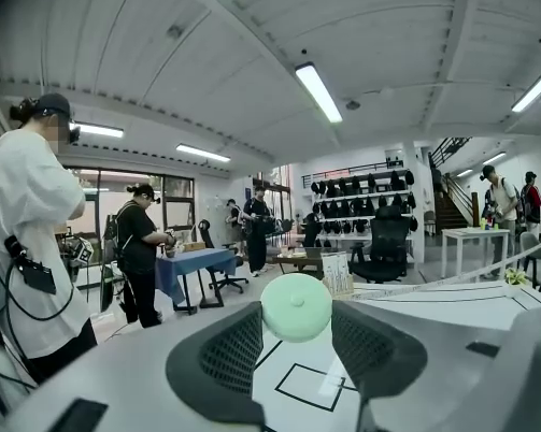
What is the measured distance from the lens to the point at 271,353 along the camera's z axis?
27.0cm

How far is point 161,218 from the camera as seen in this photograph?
4.067 metres

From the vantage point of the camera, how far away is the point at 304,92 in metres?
1.956

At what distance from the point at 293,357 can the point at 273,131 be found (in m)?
3.570

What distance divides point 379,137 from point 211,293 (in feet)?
14.692

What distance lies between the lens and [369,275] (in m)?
1.439

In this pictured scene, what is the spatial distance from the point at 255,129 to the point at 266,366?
3.489 meters

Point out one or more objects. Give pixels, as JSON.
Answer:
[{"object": "round pale green tape measure", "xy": [296, 306]}]

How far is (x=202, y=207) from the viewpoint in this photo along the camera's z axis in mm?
4569

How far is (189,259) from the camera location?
155.5 centimetres

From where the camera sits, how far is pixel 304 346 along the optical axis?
0.897 ft

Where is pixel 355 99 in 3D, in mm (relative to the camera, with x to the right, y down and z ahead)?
(1272, -1882, 2052)

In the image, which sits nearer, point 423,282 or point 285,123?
point 423,282

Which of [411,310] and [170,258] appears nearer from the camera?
[411,310]

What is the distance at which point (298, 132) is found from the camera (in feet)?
10.649

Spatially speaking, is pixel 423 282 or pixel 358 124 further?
pixel 358 124

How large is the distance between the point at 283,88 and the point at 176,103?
1.582 m

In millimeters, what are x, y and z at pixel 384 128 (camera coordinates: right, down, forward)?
(2381, -1950, 2760)
